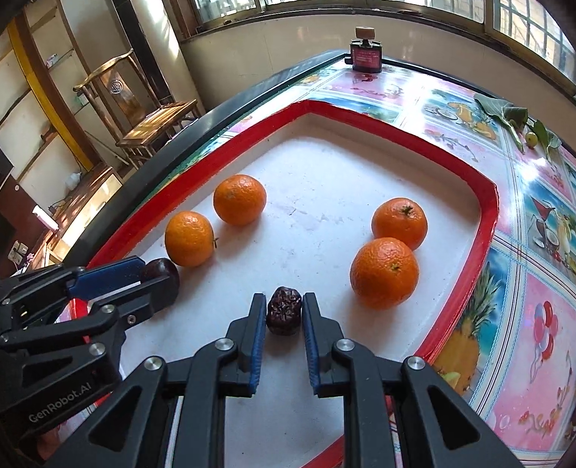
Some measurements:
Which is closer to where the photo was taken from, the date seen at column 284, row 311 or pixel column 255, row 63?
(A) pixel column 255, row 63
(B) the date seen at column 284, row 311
(B)
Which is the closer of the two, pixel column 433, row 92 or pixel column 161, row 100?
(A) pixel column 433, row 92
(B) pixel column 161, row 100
(A)
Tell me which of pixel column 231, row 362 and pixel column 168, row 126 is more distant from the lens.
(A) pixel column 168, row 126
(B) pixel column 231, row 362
(A)
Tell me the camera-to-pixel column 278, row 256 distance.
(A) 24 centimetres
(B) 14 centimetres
(B)
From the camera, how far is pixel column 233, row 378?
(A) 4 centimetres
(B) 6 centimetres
(B)
